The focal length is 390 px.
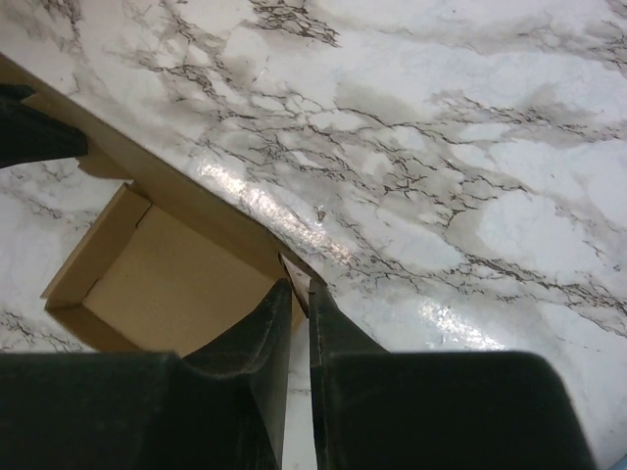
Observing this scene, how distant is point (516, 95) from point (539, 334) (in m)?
0.14

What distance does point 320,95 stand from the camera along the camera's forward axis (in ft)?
0.82

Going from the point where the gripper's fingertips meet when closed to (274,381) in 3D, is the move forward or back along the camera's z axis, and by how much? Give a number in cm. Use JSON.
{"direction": "back", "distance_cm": 6.2}

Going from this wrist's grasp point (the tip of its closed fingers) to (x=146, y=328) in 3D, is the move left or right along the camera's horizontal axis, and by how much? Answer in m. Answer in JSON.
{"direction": "left", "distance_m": 0.097}

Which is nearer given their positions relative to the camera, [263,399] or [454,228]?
[263,399]

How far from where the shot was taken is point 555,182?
8.60 inches

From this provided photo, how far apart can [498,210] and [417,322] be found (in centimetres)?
8.0

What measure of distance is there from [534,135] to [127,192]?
246 millimetres

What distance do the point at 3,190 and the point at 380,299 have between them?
0.28 metres

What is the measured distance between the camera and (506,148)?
22.7 cm

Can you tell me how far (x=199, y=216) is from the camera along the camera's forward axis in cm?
21.8

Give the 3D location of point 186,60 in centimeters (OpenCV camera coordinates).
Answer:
(-9.3, -12.6, 27.3)

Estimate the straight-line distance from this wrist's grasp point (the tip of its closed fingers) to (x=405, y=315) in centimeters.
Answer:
9.2

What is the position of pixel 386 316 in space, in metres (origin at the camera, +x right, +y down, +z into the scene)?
(0.040, 0.045, 0.218)

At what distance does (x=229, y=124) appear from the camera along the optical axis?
10.13 inches

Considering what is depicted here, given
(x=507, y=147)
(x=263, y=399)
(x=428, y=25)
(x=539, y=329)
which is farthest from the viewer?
(x=428, y=25)

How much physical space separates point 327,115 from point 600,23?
6.88 inches

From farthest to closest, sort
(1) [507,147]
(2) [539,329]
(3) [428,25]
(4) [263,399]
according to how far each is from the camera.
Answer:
(3) [428,25], (1) [507,147], (2) [539,329], (4) [263,399]

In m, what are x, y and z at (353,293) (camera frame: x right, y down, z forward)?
(0.021, 0.033, 0.223)

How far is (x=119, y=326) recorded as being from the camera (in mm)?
235

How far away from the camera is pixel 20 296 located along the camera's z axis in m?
0.26

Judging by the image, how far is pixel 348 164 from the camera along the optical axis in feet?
0.79

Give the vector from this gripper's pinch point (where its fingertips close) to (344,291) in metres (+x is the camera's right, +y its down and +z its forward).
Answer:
(0.022, 0.012, 0.075)

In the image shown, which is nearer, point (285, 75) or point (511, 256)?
point (511, 256)

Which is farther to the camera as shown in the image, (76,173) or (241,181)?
(76,173)

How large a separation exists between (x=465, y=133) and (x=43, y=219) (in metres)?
0.29

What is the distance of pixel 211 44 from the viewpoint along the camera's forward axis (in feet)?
0.89
